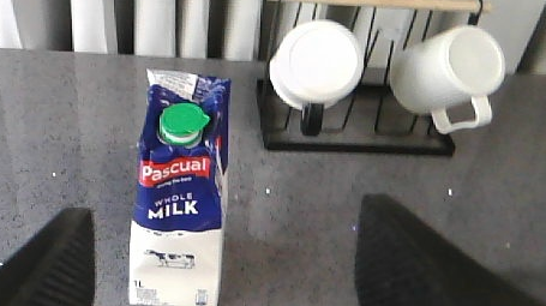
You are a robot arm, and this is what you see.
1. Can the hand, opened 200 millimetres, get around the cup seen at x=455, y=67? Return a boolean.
True
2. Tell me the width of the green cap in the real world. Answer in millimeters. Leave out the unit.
32
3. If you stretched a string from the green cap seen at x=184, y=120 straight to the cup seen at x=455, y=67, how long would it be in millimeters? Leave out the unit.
325
